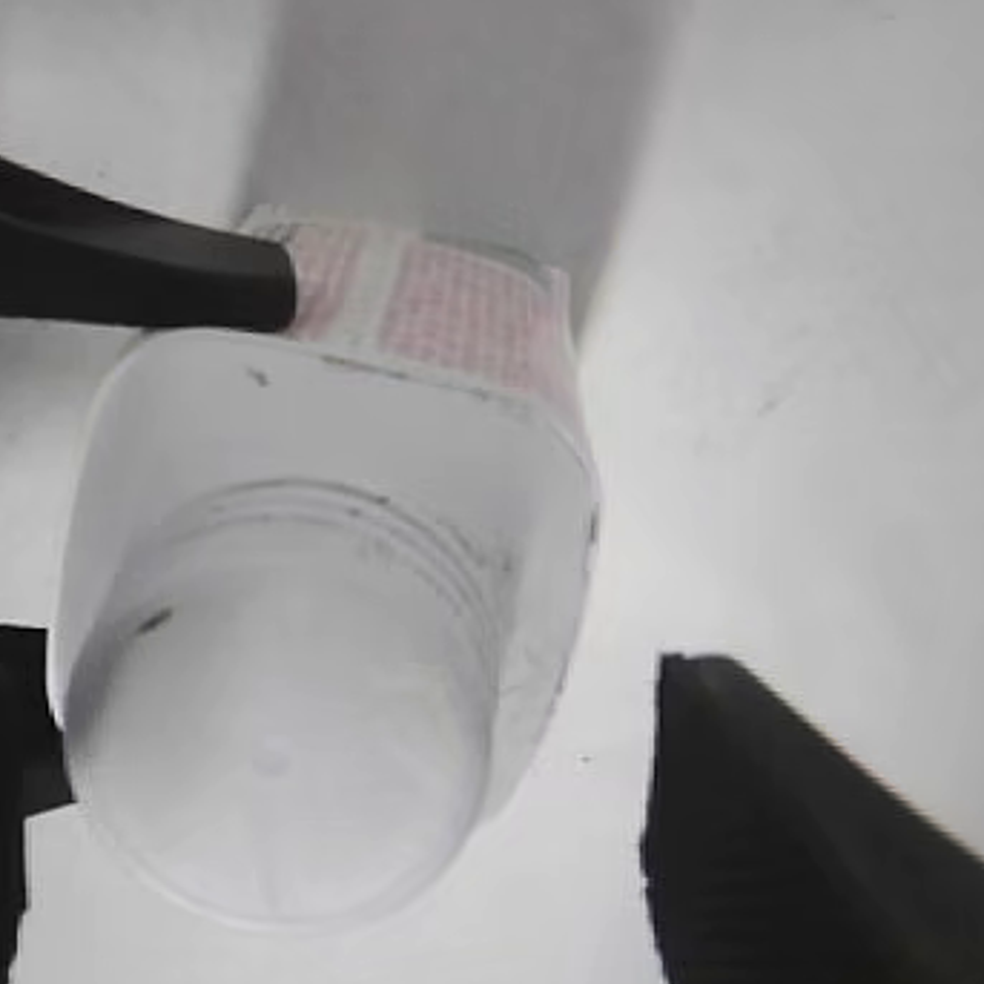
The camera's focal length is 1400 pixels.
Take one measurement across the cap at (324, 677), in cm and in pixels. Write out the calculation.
Actual size ≈ 5.8 cm
Endpoints: (324, 345), (324, 925)
Size in the image = 925 − 345 = 580 px
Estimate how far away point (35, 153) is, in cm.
23.5
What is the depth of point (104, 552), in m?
0.141
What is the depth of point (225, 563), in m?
0.127
